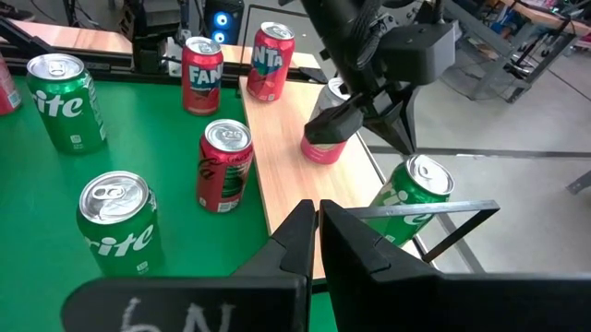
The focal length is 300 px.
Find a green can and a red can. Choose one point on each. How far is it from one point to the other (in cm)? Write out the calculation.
Green can: at (60, 83), depth ≈ 34.2 cm
Red can: at (273, 47), depth ≈ 46.4 cm
Gap across the image ≈ 25.3 cm
Depth gap = 46.4 - 34.2 = 12.2 cm
Straight-line distance = √(gap across the image² + depth gap²) = √(25.3² + 12.2²) = 28.1 cm
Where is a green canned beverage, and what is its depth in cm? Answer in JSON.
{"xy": [117, 220], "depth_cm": 24.6}
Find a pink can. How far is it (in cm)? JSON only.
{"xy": [323, 153], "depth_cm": 44.0}
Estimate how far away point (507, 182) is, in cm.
212.4
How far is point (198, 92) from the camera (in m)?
0.49
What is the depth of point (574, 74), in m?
3.98
